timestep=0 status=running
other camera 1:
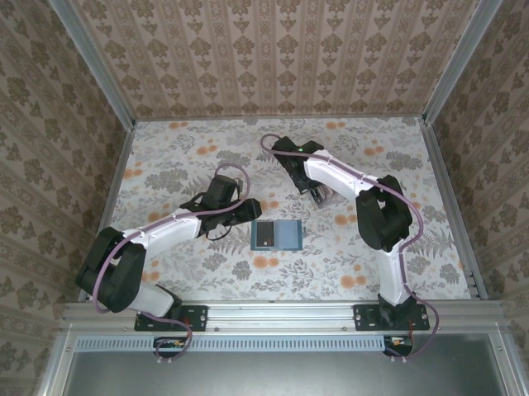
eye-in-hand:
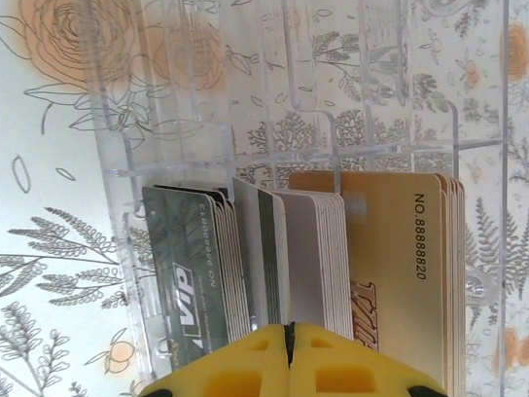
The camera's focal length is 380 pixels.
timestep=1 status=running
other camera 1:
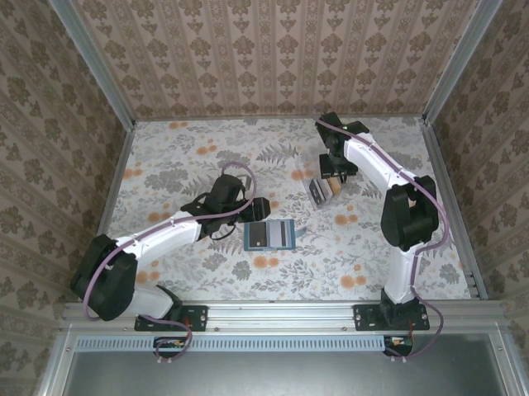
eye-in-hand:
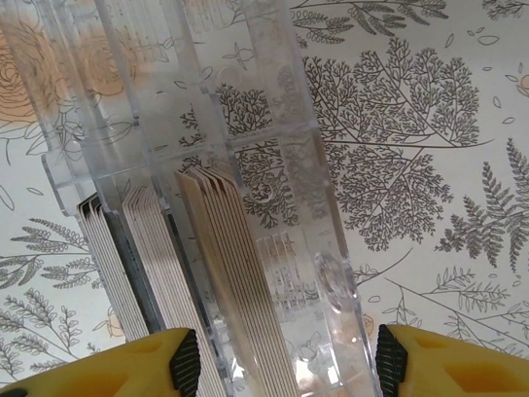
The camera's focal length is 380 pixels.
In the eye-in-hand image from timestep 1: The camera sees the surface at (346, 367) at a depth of 21.6 cm.
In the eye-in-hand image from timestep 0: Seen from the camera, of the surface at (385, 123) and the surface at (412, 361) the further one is the surface at (385, 123).
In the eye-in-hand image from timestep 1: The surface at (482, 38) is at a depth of 18.7 cm.
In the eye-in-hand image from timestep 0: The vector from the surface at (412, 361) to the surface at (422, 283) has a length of 2.5 cm.
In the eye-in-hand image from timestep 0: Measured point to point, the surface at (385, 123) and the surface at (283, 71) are 7.2 cm apart.
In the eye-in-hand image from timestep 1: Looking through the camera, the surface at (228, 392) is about 13.0 cm away.
